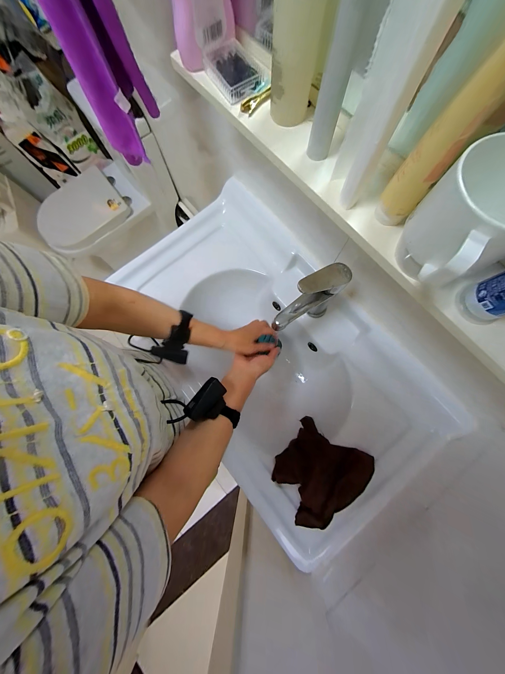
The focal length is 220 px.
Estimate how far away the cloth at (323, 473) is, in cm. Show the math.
Endpoints: (349, 447), (298, 526)
Actual span ~ 21.5 cm
Apparent span = sqrt((349 - 298)**2 + (526 - 447)**2) = 94 px
Depth = focal length * actual span / apparent span = 220 * 21.5 / 94 = 50.3 cm
